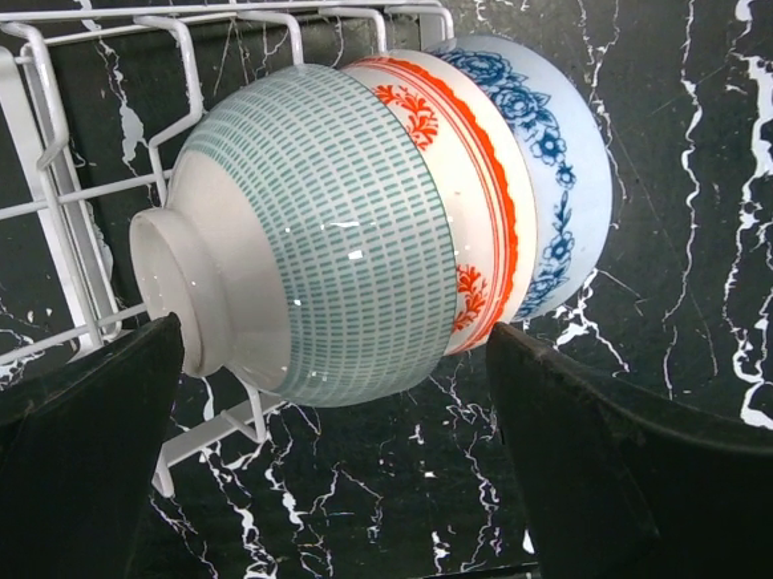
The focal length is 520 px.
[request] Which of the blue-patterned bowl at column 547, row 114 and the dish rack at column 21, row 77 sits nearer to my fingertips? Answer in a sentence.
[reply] Of the blue-patterned bowl at column 547, row 114 and the dish rack, the one the claw is nearest to is the blue-patterned bowl.
